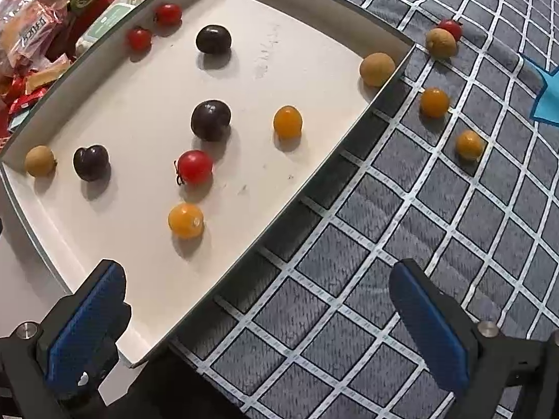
Tell me whether the orange fruit seen at column 433, row 99 needs to go down or up in the image to reach the red tomato seen at column 194, row 166.
down
Camera directions only: what left/right, up/down and forward/back move takes the white tray seen at column 299, row 41 to the tan fruit seen at column 376, row 69?
51mm to the right, then 33mm down, then 35mm back
Across the image, toward the red tomato seen at column 194, row 166, which way does the orange fruit seen at column 433, row 99 need to go? Left or right?
left
Considering the gripper fingers open to 40mm, is the red tomato seen at column 194, row 166 narrow enough to fit between them? Return a boolean.
true
